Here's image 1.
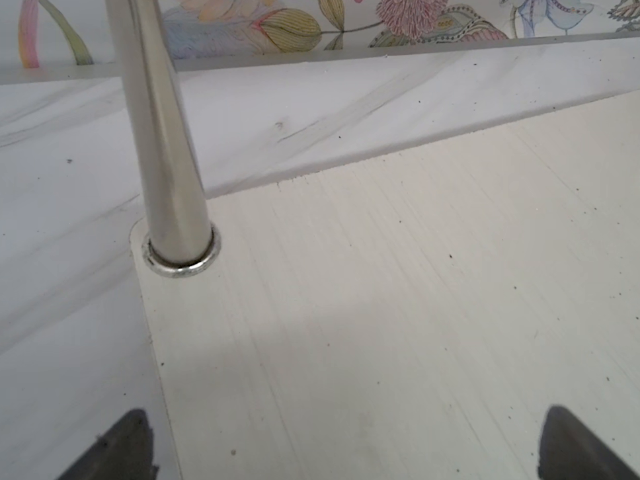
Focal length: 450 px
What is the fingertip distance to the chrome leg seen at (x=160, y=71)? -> Around 10.4 centimeters.
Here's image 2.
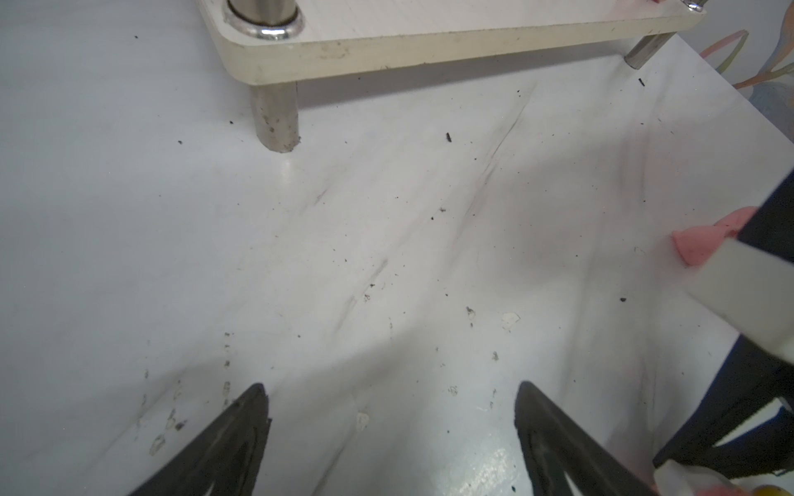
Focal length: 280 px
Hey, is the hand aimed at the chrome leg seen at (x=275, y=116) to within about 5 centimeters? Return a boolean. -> False
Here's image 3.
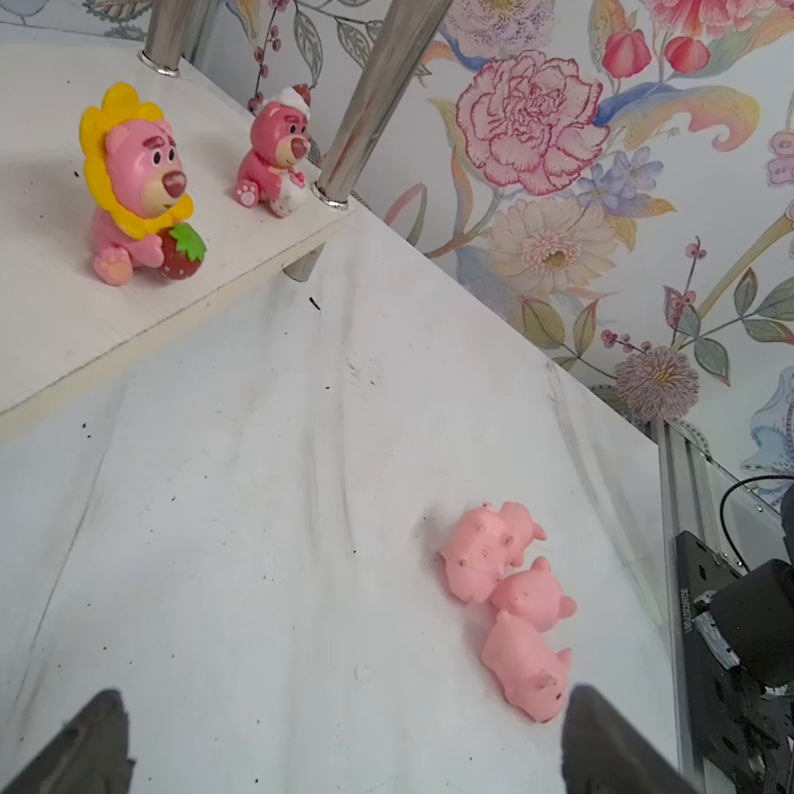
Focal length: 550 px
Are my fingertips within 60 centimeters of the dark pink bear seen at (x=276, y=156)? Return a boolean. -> True
